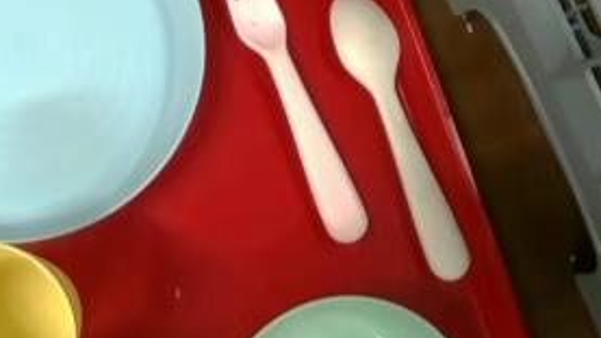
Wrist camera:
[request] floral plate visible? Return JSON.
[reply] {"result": false}
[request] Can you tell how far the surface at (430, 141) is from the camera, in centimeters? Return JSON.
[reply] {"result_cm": 36.9}
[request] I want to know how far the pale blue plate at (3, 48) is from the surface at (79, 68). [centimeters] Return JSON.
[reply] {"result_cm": 3.8}
